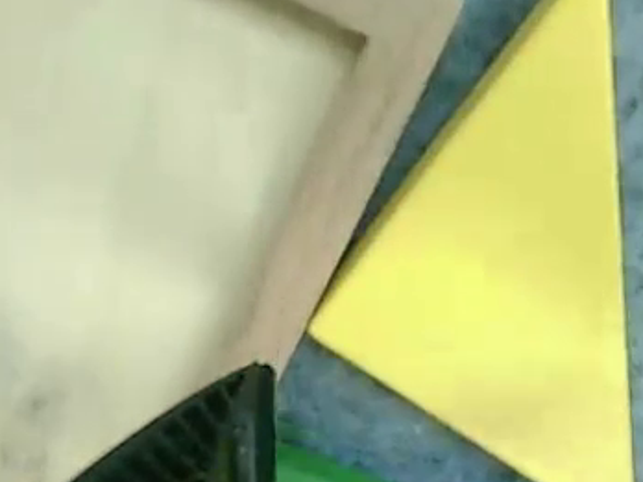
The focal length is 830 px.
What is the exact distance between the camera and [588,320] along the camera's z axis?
0.134 metres

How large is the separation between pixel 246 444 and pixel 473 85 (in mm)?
62

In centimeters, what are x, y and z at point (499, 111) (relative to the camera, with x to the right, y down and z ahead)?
(2.6, -1.9, 12.1)

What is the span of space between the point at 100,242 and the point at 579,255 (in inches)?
2.98

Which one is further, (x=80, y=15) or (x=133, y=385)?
(x=133, y=385)

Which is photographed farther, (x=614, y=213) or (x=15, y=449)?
(x=15, y=449)

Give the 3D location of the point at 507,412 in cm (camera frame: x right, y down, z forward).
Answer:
(3.1, 2.9, 13.9)

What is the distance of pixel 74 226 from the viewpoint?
0.133 metres

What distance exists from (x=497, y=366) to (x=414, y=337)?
1.5cm

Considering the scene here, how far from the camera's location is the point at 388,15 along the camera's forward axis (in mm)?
114

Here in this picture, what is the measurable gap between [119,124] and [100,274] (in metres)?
0.025

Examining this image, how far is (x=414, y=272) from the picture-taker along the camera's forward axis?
0.428 ft

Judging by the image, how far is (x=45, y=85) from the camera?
12.5cm

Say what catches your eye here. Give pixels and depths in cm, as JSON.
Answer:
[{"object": "tray", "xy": [346, 180], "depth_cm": 12.3}, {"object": "yellow triangle", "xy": [512, 290], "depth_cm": 13.1}]

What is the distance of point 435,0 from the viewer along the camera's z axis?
0.370 ft

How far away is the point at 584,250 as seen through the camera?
0.423ft

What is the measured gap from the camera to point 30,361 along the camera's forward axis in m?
0.142
